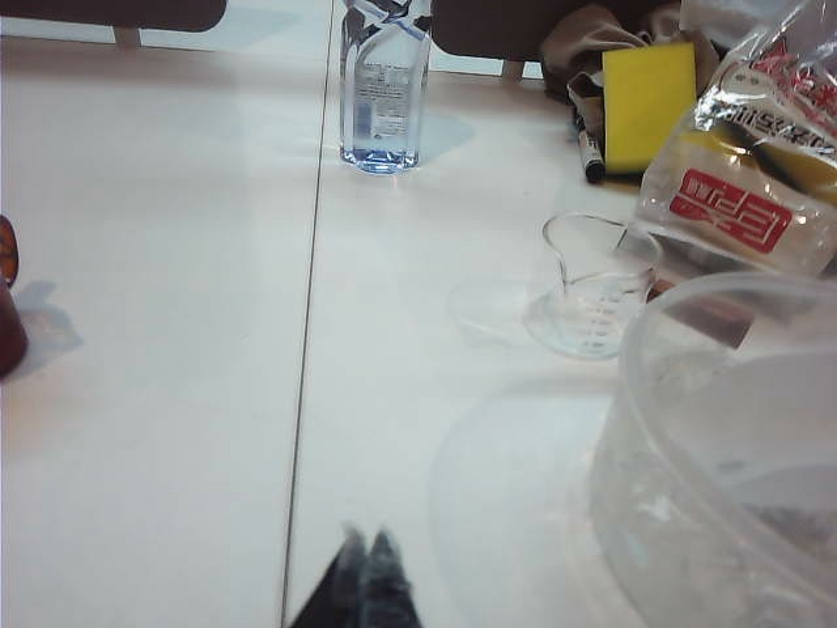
range to the packaged bag seen at (746,157) from gripper tips	34.1 cm
